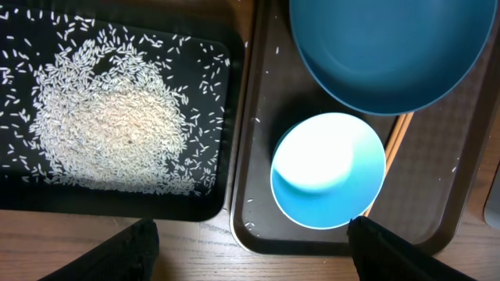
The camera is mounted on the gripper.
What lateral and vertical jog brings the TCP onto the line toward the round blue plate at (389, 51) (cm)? Right 15.3 centimeters, up 3.9 centimeters
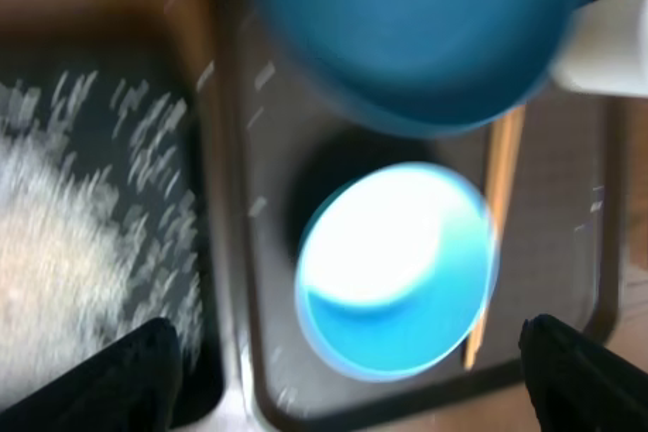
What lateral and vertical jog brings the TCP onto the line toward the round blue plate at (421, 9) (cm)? Right 4.7 centimeters, up 4.1 centimeters
